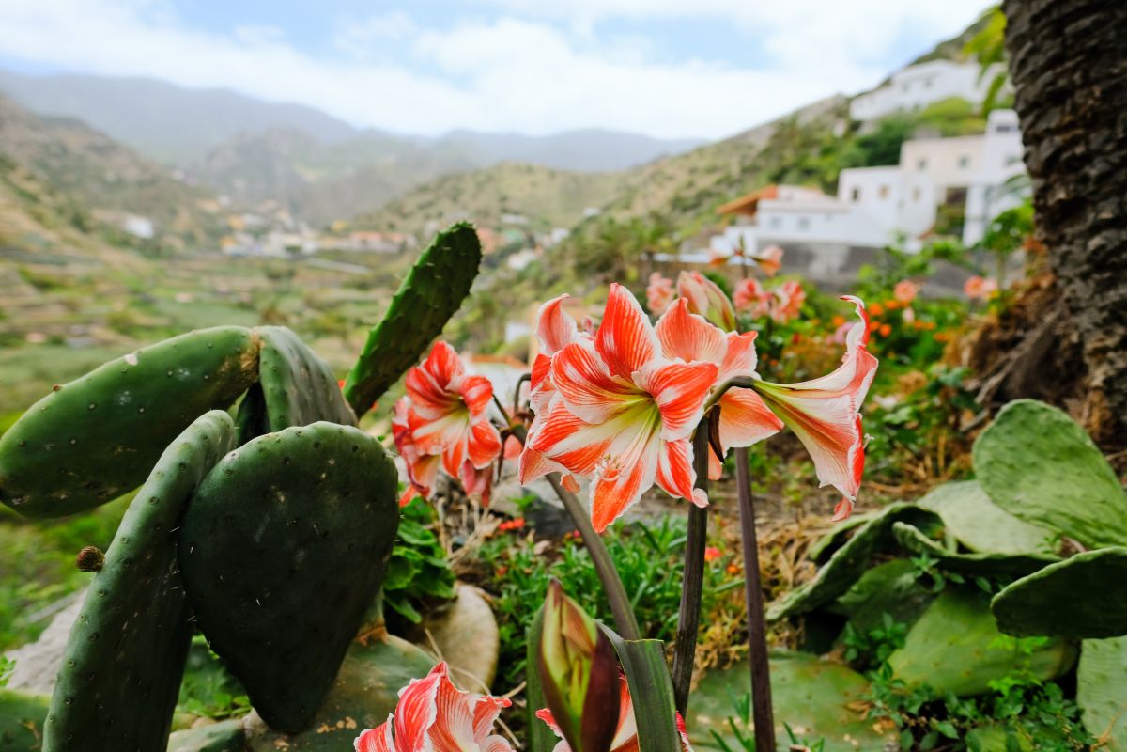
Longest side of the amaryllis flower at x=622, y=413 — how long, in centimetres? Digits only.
16.5

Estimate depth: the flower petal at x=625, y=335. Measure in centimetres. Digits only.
57.1

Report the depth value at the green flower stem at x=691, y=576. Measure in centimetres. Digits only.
63.3

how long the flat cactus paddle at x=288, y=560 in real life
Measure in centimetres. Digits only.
27.4

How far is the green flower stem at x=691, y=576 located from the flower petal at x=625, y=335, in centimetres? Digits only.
19.7

